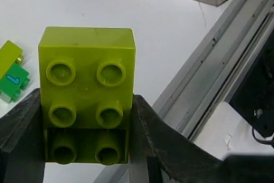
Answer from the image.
> Length of the yellow-green brick near [87, 93]?
Physically, the yellow-green brick near [87, 93] is about 51 millimeters in length.
> open gripper how much for the yellow-green brick near [87, 93]?
The yellow-green brick near [87, 93] has a width of 32 millimeters.
